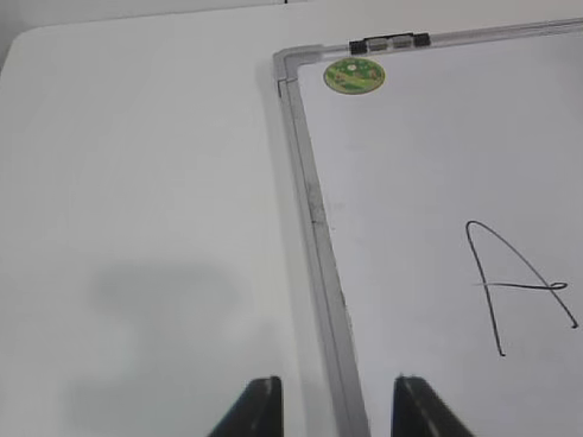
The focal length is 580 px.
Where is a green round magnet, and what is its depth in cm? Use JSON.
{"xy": [352, 76], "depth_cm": 54.3}
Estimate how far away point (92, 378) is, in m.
0.355
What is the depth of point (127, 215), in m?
0.440
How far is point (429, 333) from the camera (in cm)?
36.8
